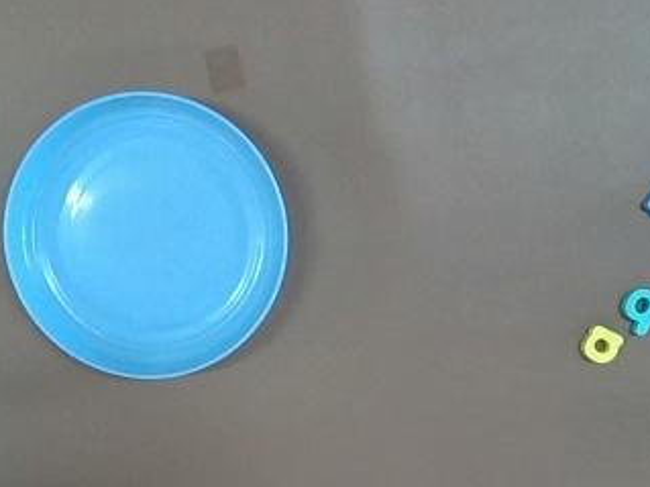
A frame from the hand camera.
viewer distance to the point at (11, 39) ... 55.4 cm.
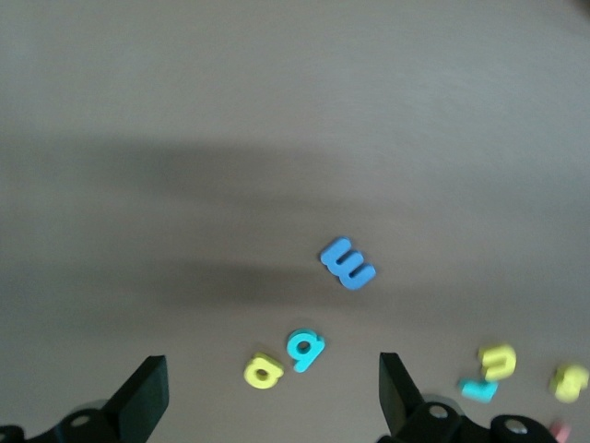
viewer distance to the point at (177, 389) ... 28.5 cm.
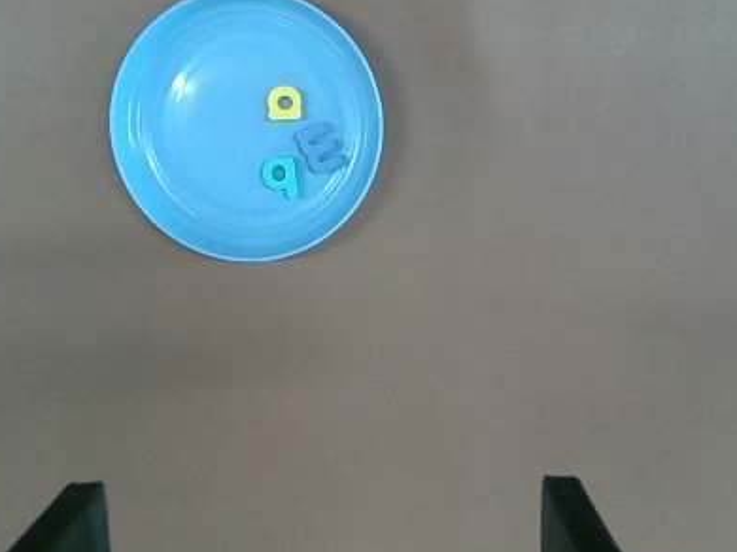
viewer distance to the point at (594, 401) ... 59.6 cm.
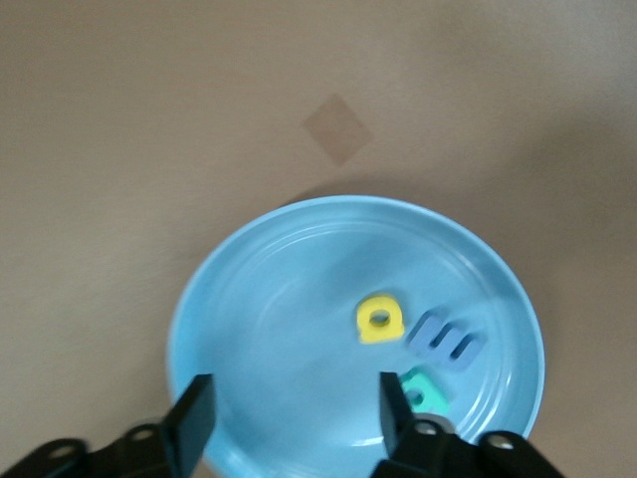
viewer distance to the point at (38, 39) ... 19.8 cm.
